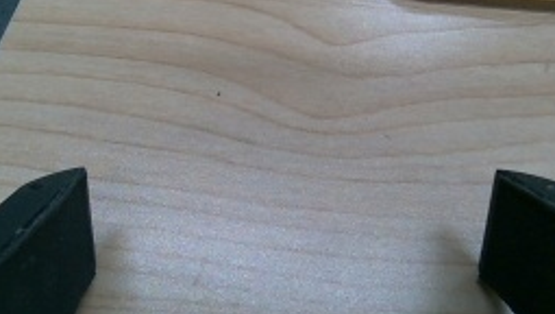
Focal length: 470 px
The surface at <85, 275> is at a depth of 3.6 inches.
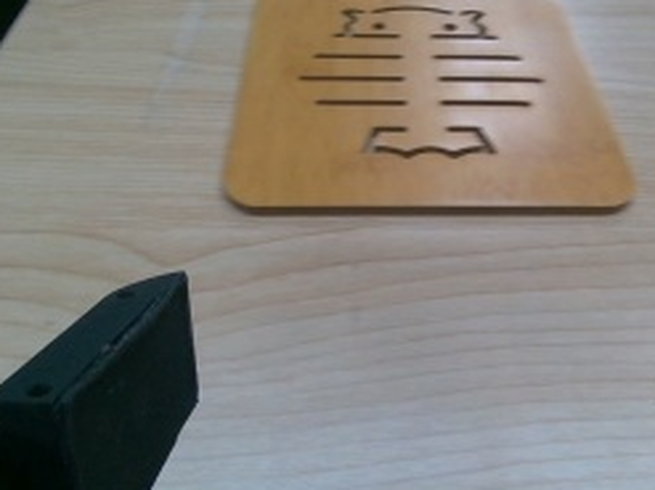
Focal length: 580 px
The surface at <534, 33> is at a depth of 9.8 inches.
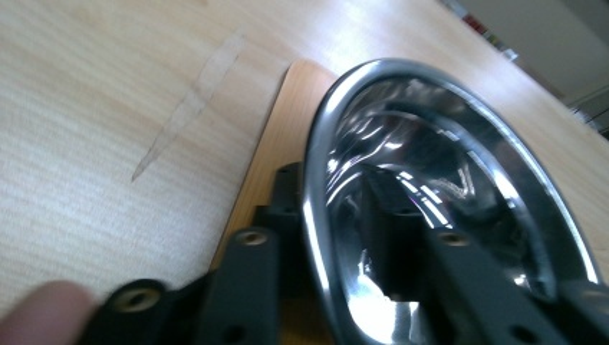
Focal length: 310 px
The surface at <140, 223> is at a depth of 3.9 inches.
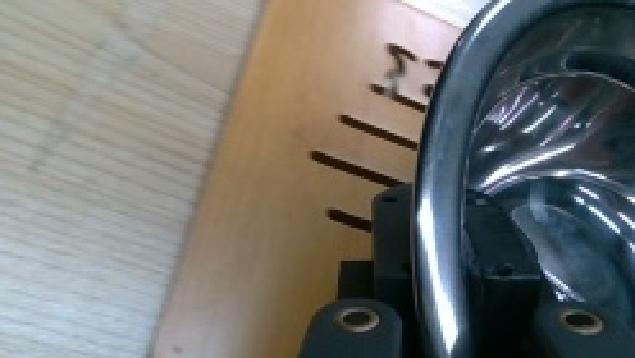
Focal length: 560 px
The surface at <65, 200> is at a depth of 4.9 inches.
